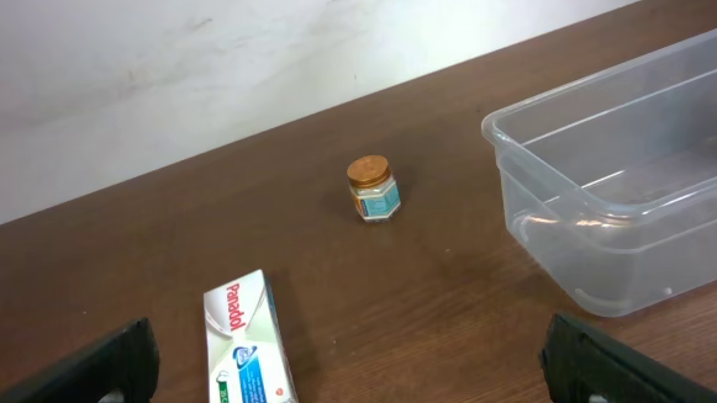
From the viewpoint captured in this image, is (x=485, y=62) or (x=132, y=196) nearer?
(x=132, y=196)

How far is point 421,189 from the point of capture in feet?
1.32

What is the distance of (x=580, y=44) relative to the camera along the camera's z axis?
576 millimetres

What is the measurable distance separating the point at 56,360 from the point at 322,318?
9.53 inches

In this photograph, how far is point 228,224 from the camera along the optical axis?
439 mm

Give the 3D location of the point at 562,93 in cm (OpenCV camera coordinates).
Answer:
(14.8, -7.9, 28.9)

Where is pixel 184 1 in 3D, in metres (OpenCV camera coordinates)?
(-0.223, -0.256, 0.503)

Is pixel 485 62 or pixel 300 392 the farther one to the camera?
pixel 485 62

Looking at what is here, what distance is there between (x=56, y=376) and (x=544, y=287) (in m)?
0.28

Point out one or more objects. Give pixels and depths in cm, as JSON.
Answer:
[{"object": "gold lid", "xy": [368, 168], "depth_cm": 37.1}]

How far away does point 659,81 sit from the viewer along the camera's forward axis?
30.4cm

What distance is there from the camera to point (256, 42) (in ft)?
1.80

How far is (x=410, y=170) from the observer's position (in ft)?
1.43

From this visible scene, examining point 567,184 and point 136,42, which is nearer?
point 567,184

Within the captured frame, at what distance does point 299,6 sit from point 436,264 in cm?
40.9

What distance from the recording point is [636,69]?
293mm

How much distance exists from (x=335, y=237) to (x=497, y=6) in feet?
1.52

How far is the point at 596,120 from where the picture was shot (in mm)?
309
